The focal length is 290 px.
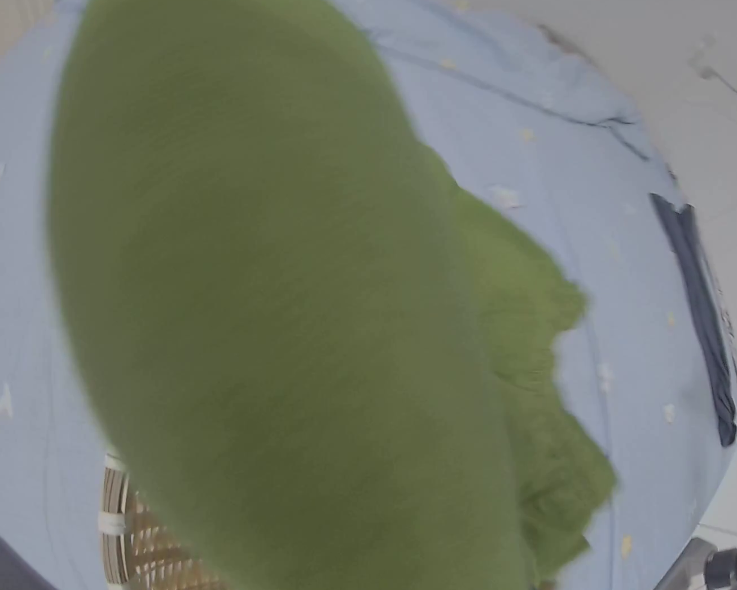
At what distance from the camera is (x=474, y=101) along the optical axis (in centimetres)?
40.4

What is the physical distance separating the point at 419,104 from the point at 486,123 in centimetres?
11.6

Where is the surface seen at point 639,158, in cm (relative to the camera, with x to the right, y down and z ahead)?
(84.8, -45.1, 64.9)

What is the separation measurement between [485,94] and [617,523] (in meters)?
0.682

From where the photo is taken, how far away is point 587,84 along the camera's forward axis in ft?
1.734

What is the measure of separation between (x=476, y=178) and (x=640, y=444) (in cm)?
42.7

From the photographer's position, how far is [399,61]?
389mm

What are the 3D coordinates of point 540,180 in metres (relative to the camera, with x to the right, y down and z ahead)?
(0.252, -0.174, 0.375)

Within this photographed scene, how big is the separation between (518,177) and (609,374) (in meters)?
0.290

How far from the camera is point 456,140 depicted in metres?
0.345

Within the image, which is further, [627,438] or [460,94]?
[460,94]

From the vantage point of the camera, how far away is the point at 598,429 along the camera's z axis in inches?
10.00

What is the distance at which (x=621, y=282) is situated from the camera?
36.2cm

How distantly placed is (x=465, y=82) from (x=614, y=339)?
1.559 feet

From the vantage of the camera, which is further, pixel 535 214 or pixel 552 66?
pixel 552 66

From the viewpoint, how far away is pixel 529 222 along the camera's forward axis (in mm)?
329

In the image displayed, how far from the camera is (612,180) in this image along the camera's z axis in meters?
0.487

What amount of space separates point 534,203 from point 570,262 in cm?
9.3

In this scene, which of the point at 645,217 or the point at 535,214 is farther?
the point at 645,217

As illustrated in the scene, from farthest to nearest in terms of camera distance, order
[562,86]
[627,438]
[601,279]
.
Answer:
[562,86], [601,279], [627,438]

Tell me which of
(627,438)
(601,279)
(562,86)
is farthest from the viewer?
(562,86)

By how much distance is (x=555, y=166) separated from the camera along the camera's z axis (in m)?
0.411

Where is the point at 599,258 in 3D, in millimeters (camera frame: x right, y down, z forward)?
(344, -59, 359)
